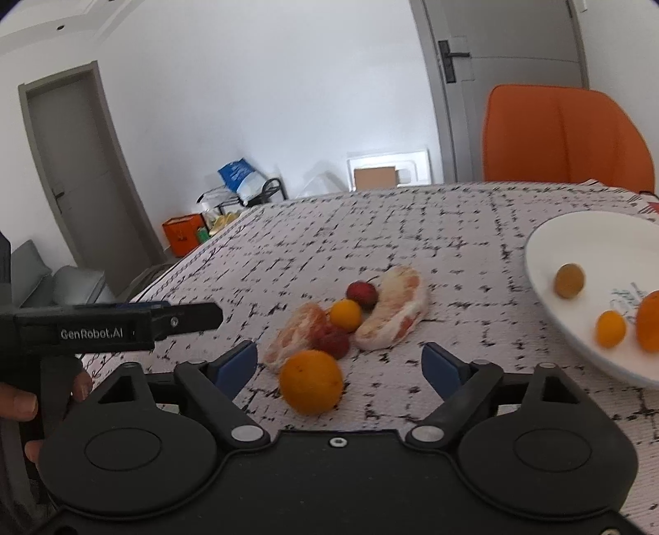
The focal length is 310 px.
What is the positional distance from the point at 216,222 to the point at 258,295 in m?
1.960

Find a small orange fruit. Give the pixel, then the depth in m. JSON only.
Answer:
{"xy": [346, 315], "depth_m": 0.223}

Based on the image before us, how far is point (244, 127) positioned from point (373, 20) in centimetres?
107.1

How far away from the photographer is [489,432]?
5.3cm

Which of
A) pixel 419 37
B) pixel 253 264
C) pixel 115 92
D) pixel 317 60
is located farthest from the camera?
pixel 115 92

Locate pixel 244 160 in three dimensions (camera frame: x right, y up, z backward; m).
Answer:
(-0.639, 0.759, -1.939)

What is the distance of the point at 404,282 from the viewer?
9.37 inches

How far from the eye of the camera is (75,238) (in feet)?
5.743

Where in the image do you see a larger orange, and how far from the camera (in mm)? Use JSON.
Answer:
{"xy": [311, 380], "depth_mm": 159}

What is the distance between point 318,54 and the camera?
1.402 metres

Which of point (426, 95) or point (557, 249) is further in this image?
point (426, 95)

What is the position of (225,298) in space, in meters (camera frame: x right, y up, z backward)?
(-0.117, -0.028, -0.303)

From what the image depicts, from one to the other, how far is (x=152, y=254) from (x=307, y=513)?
3.015 metres

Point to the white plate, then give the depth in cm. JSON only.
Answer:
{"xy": [577, 234], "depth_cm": 21.5}

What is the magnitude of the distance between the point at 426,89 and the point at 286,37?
0.859 meters

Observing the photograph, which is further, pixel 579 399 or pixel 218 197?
pixel 218 197

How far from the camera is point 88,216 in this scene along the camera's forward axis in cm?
185.7

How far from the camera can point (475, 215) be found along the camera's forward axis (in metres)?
0.336

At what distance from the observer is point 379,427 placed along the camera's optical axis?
0.158 meters

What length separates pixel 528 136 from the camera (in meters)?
0.535
